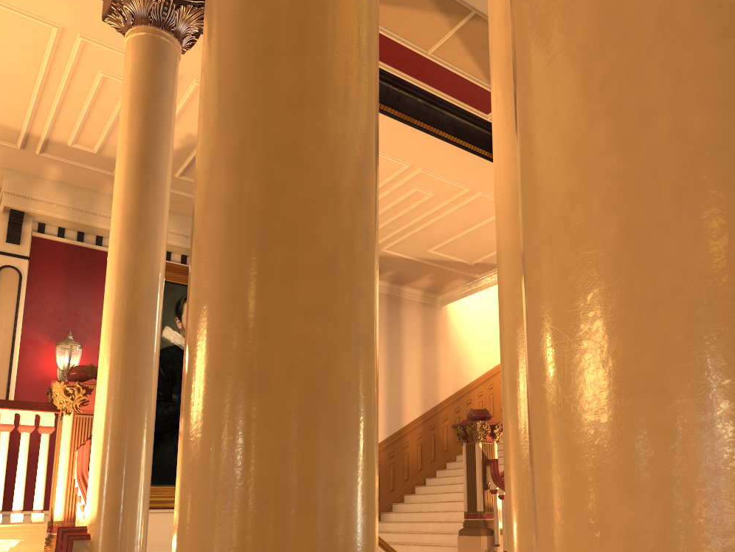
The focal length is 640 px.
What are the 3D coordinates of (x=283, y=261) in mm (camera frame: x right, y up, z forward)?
(-138, 21, 1087)

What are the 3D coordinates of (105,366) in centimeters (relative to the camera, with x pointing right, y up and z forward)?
(-160, -56, 402)

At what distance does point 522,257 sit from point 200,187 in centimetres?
79

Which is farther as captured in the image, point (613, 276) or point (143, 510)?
point (143, 510)

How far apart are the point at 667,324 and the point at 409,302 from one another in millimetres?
11957

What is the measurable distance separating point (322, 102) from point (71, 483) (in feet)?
14.8

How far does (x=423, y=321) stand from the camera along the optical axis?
40.6 feet

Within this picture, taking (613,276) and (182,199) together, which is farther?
(182,199)

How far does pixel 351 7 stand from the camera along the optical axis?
52.0 inches

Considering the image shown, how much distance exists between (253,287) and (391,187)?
25.5ft

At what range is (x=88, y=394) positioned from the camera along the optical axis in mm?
4996

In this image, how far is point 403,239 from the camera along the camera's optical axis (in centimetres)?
1020

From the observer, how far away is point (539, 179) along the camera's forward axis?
52 centimetres

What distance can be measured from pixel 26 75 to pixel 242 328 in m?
6.85

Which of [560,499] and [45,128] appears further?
[45,128]

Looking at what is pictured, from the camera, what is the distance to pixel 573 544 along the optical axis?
1.32ft

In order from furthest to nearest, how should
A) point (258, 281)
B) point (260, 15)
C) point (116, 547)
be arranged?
point (116, 547)
point (260, 15)
point (258, 281)

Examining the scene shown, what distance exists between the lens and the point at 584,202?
461 mm

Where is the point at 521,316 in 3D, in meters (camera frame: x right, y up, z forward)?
(0.39, -0.10, 1.61)

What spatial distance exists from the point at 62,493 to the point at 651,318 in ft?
17.0

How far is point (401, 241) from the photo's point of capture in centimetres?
1036

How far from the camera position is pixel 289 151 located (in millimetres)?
1158

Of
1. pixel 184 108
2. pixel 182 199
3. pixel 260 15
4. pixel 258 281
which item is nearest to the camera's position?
pixel 258 281
